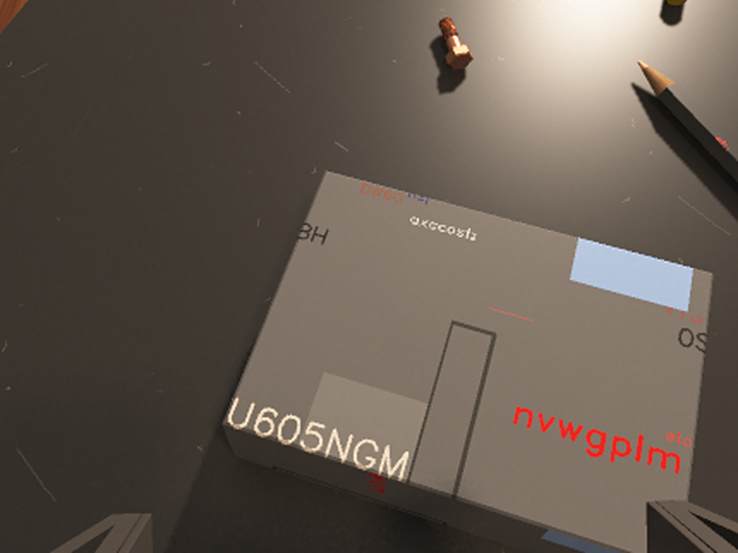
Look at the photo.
The box at x=479, y=375 sits 24.1 cm from the camera.
The bolt at x=453, y=45 sits 33.3 cm from the camera.
Going straight from the box at x=479, y=375 to the bolt at x=453, y=45 covers 15.2 cm.
Given the point at x=543, y=127 and the point at x=481, y=516, the farther one from the lens is the point at x=543, y=127.
The scene depth at the point at x=114, y=193 is 30.5 cm.
Measured in 3D, the distance from the point at x=543, y=127 to the point at x=309, y=469 is 16.2 cm.
The point at x=179, y=212 lies at roughly 30.2 cm from the camera.
